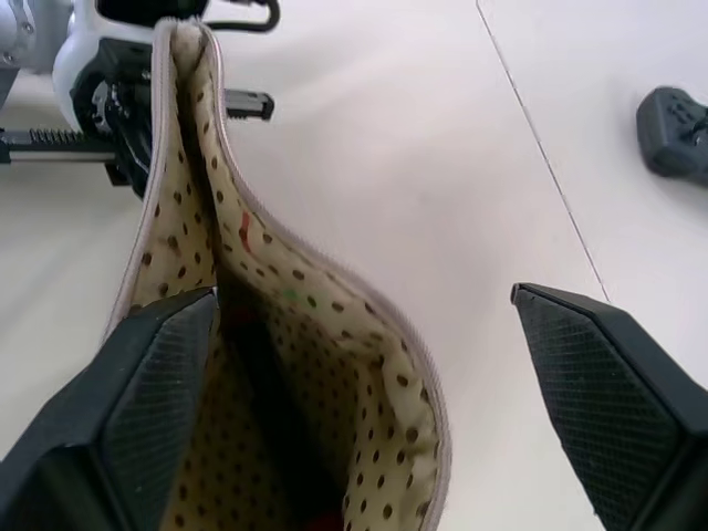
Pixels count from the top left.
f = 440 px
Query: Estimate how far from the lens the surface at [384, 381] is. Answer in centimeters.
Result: Somewhere near 12.6 cm.
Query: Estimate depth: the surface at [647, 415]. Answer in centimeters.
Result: I'd estimate 6.1 cm.
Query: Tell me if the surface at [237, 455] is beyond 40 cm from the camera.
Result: no
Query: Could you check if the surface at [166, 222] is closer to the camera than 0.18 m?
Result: yes
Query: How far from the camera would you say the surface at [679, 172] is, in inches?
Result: 15.0 in, roughly.
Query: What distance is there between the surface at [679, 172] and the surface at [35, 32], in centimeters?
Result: I get 48.0 cm.
